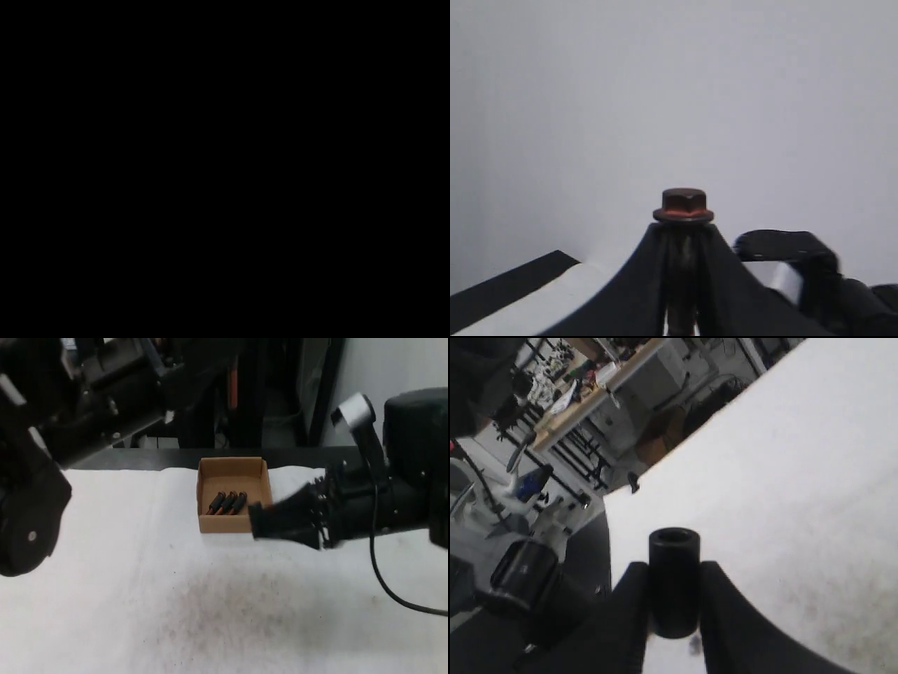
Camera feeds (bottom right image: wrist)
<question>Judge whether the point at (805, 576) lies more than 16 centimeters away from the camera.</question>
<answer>yes</answer>
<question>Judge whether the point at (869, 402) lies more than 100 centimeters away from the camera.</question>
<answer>no</answer>
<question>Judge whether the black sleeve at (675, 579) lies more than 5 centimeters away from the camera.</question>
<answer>yes</answer>
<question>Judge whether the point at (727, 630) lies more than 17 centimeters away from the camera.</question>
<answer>no</answer>
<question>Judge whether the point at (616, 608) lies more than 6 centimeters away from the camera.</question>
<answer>yes</answer>
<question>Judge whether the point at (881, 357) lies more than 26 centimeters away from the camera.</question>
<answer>yes</answer>
